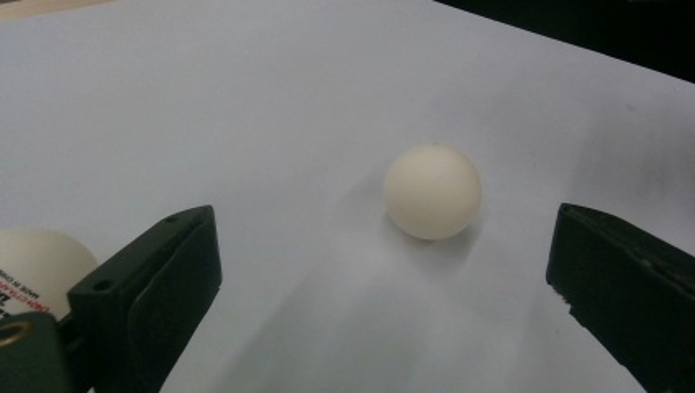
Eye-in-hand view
- What's the grasp width for the ping-pong ball at pixel (x=433, y=192) (meters)?
- 0.038 meters
- Find which of the ping-pong ball at pixel (x=433, y=192) and the white ball at pixel (x=46, y=261) lies farther from the camera.
- the ping-pong ball
- What's the distance between the white ball at pixel (x=46, y=261) and the ping-pong ball at pixel (x=433, y=192) (meters)?
- 0.122 meters
